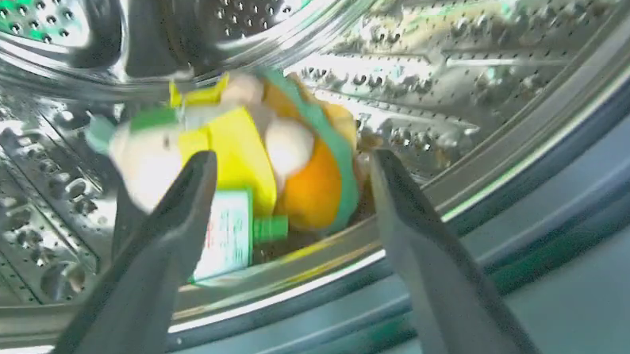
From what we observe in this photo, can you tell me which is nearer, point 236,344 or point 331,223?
point 236,344

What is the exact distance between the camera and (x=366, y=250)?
16.8 centimetres

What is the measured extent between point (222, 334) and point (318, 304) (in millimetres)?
42

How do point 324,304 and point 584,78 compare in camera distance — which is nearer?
point 584,78

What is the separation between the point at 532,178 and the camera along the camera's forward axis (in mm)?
132

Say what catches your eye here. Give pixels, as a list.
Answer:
- drum [511, 21]

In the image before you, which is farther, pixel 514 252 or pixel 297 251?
pixel 297 251

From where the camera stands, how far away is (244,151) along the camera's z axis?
216 mm

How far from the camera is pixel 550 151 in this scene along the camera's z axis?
0.13m

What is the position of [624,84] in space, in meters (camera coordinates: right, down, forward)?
(0.091, -0.027, 0.113)

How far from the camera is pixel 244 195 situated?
208mm

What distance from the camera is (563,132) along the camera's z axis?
125 mm

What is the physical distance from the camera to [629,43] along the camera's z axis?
114 mm

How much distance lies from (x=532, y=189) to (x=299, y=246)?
0.396 feet

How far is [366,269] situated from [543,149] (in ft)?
0.26

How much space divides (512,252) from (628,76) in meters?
0.06

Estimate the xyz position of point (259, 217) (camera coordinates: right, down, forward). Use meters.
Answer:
(-0.031, 0.022, 0.215)

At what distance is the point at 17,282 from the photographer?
0.17 metres
